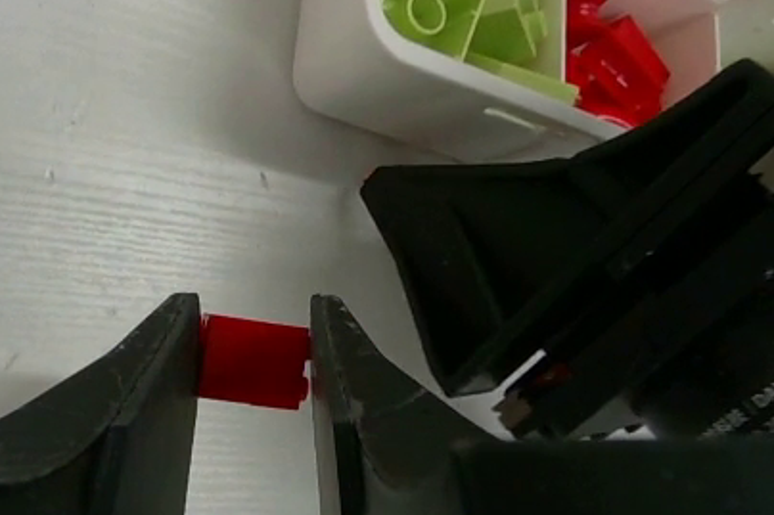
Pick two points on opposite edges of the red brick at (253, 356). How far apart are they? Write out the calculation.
Actual span ≈ 1.5 cm
Edge pixels: (247, 403), (259, 321)
Span in pixels = sqrt((259 - 247)^2 + (403 - 321)^2) = 83 px
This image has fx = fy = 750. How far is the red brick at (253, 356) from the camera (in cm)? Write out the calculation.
Distance = focal length * actual span / span in pixels = 750 * 1.5 / 83 = 13.6 cm
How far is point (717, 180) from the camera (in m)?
0.144
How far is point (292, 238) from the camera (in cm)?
23.7
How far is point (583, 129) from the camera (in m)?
0.218
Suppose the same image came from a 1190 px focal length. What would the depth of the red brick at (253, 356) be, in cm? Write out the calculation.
Distance = focal length * actual span / span in pixels = 1190 * 1.5 / 83 = 21.5 cm
